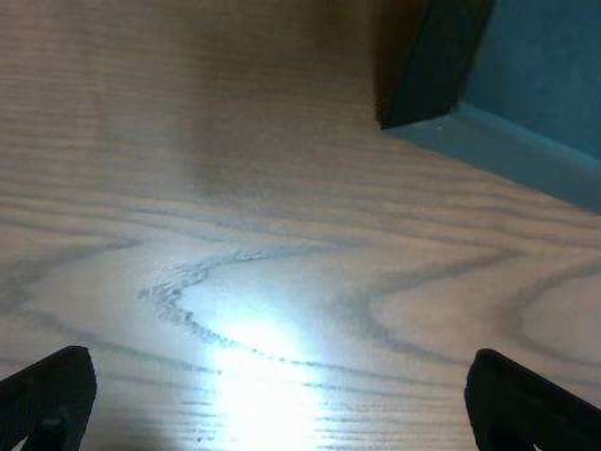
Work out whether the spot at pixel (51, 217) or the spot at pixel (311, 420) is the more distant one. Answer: spot at pixel (311, 420)
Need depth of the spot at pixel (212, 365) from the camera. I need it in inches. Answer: 9.4
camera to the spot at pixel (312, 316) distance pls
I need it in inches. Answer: 9.5
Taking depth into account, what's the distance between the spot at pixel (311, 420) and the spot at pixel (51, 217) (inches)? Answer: 7.6
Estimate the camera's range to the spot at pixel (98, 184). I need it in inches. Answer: 8.4
